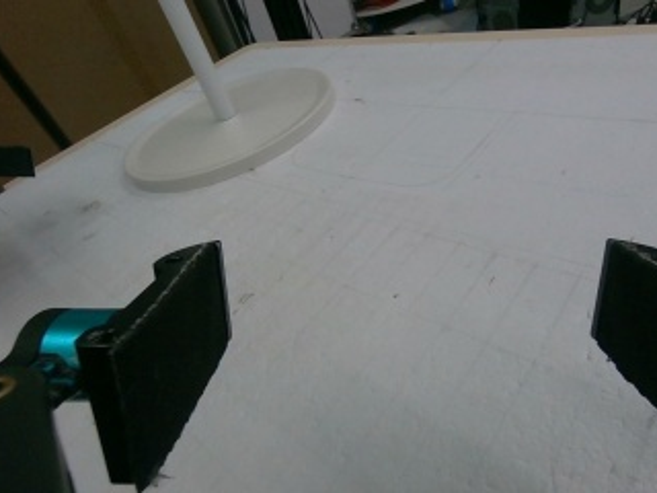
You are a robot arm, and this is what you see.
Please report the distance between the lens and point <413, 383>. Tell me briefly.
Measured from the camera, point <413, 383> is 17 centimetres away.
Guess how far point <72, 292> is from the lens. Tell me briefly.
By my estimate, point <72, 292> is 31 centimetres from the camera.
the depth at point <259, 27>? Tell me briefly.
Point <259, 27> lies at roughly 158 centimetres from the camera.
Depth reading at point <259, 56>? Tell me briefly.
The camera sees point <259, 56> at a depth of 62 centimetres.
